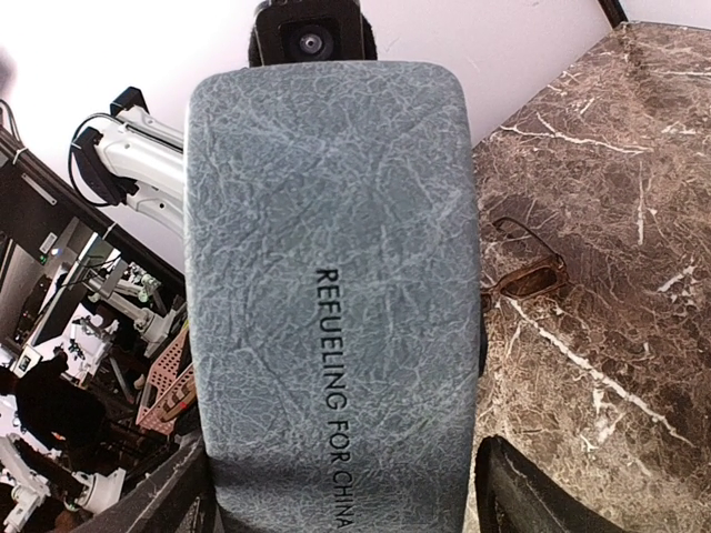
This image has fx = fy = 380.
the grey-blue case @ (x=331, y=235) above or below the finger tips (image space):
Above.
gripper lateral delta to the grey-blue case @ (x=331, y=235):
Left by 3 millimeters.
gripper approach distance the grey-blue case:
12 millimeters.
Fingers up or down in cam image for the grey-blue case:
Up.
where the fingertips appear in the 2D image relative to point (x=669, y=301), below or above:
Below.
